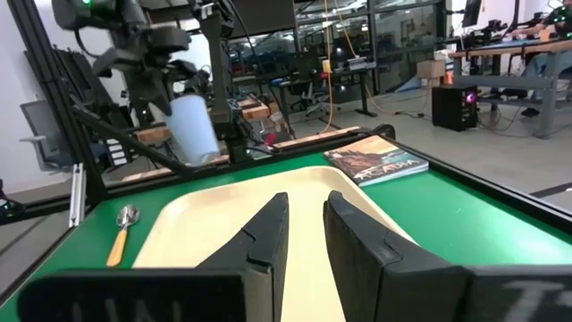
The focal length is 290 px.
Operator: Tell me how far into the scene the surface at (552,74) sits, measured from the camera. Give it in inches.
Robot: 103.6 in or so.
Operator: Taking depth into account, what's the distance between the surface at (292,202) and the surface at (407,149), in inches?
Robot: About 12.2 in apart.
Operator: what is distance of the surface at (292,202) to the camera
Give it in inches.
Robot: I'd say 20.7 in.
Operator: What's the camera depth reading for the surface at (458,89), in inches?
Robot: The camera is 138.5 in from the surface at (458,89).
Operator: What's the camera-distance offset of the surface at (546,128) beyond the surface at (407,149), in inches?
Robot: 87.6 in, approximately.
Operator: Can you estimate how far the surface at (118,301) is from the surface at (552,74), in inches?
Robot: That's roughly 145.0 in.
Operator: How far away does the surface at (118,301) sit from the point where this was shot, in inches?
Robot: About 1.3 in from the camera.
Operator: Please tell me the depth of the surface at (377,201) as seen from the camera. Give it in inches.
Robot: Close to 19.2 in.
